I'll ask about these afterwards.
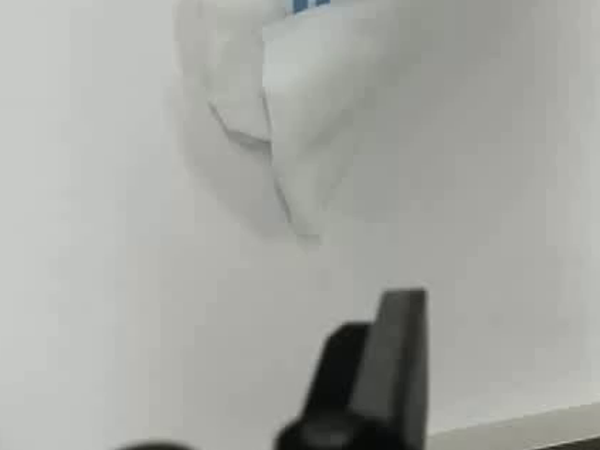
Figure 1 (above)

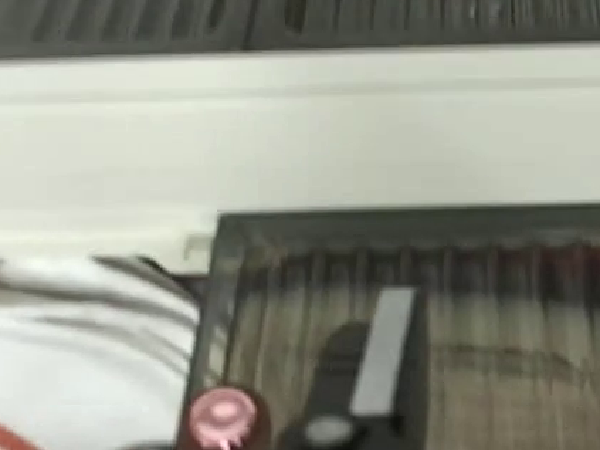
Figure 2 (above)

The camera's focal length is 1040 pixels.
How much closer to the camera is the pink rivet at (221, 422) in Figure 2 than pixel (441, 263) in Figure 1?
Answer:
553 mm
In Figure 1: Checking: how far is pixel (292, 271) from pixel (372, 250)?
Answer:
approximately 62 mm
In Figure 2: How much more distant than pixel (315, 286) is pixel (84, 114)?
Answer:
approximately 53 mm
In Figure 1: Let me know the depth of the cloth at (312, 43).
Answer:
approximately 675 mm
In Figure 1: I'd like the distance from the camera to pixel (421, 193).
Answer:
approximately 779 mm
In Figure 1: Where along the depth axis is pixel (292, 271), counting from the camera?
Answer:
approximately 804 mm
